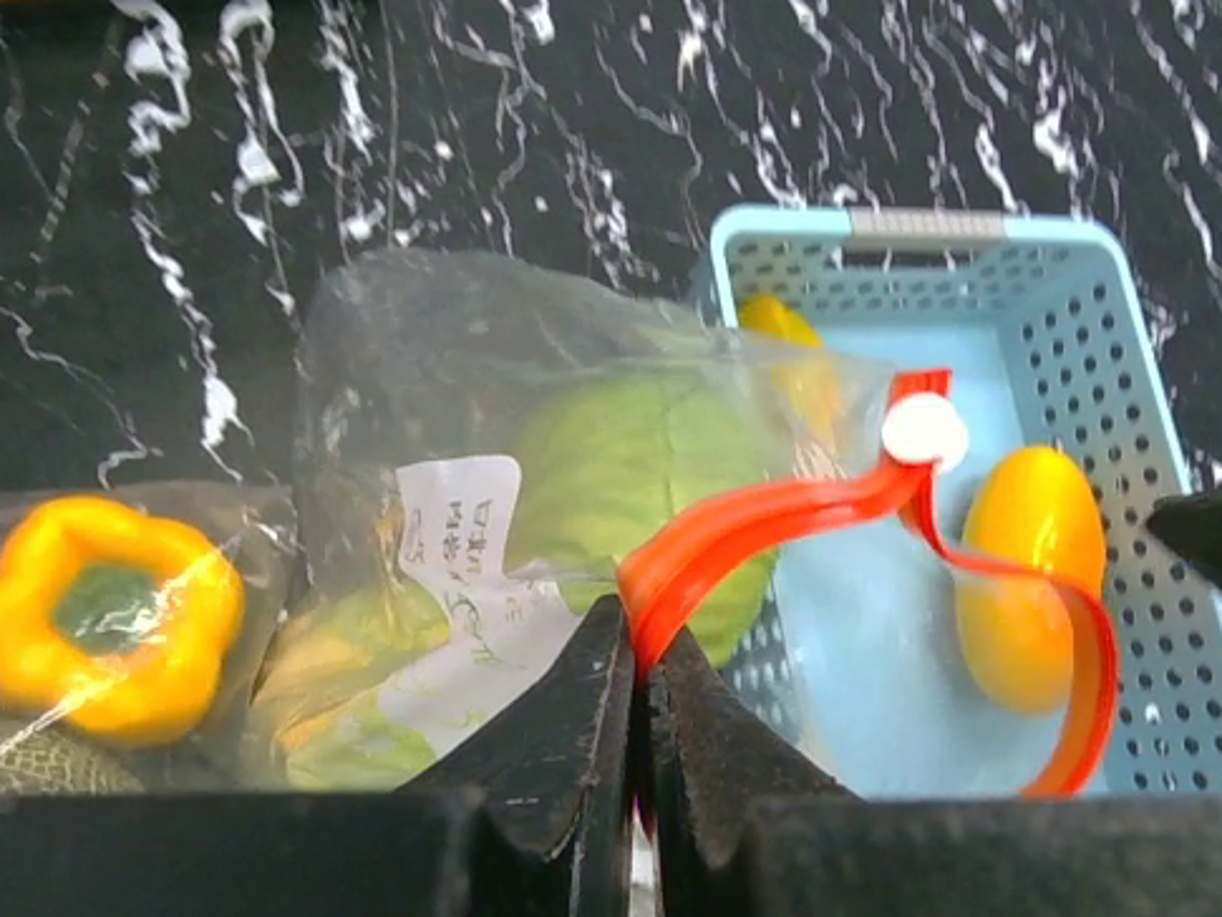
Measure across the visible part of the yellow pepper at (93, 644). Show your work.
Real span ≈ 6.2 cm
Opposite edges: (69, 722), (136, 510)
Span in the image = √((136 - 69)² + (722 - 510)²) = 222 px
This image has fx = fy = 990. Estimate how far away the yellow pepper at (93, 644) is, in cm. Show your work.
Distance = focal length × real span / span in the image = 990 × 6.2 / 222 = 27.6 cm
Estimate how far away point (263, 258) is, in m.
0.401
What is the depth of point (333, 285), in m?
0.403
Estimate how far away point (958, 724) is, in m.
0.450
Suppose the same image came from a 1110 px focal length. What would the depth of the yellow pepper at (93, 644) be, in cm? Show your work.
Distance = focal length × real span / span in the image = 1110 × 6.2 / 222 = 31.0 cm
